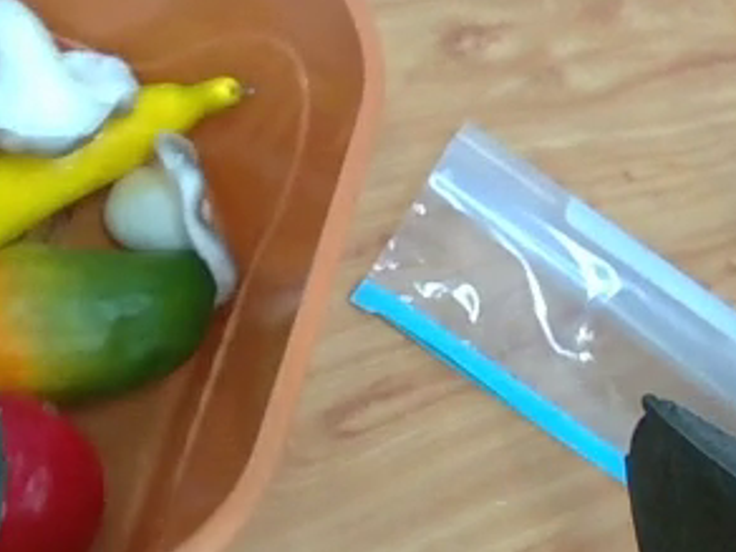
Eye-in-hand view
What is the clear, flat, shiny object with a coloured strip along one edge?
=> A clear plastic zip bag
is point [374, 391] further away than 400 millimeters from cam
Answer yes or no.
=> yes
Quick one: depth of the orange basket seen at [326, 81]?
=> about 407 millimeters
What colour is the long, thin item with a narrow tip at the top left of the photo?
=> Yellow
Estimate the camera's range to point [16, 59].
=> about 422 millimeters
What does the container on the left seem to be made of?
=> It seems to be made of smooth plastic.
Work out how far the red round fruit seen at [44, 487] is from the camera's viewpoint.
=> about 346 millimeters
